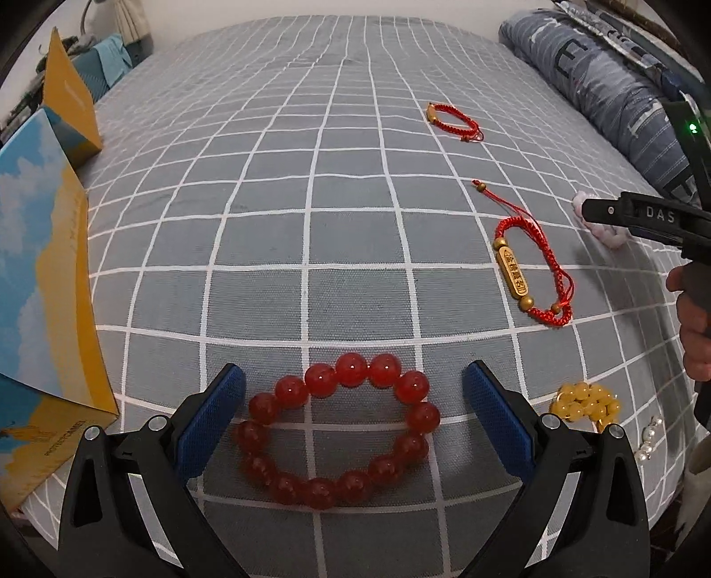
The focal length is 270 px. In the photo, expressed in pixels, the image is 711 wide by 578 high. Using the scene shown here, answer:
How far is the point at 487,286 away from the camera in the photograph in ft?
0.419

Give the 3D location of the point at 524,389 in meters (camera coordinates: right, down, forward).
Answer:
(0.079, 0.045, 0.103)

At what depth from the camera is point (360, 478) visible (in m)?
0.085

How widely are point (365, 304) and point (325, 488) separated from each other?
8.0 centimetres

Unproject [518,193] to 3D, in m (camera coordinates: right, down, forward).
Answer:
(0.124, -0.074, 0.170)

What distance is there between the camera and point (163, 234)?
136 mm

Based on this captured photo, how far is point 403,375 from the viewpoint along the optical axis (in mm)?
106

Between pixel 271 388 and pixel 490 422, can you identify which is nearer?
pixel 490 422

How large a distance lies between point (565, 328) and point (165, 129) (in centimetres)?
41.6

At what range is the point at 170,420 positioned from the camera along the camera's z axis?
0.209 ft

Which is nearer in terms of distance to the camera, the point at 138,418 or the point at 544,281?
the point at 138,418

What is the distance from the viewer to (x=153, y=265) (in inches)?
4.94

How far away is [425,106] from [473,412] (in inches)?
12.24

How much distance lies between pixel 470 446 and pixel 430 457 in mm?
18

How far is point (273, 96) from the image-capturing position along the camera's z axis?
25.6 centimetres

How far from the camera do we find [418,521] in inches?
3.00
